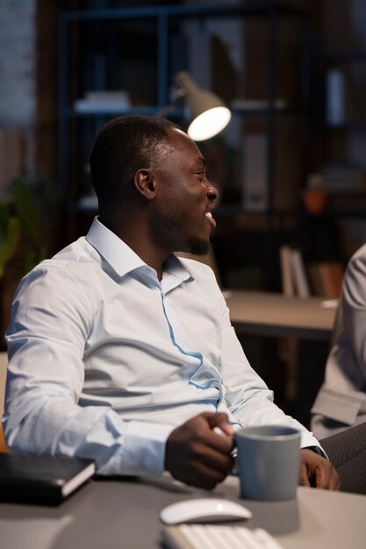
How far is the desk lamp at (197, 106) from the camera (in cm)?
425.1
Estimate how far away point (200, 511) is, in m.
1.700
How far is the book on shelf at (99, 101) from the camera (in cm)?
721.3
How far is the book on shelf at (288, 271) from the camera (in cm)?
533.4
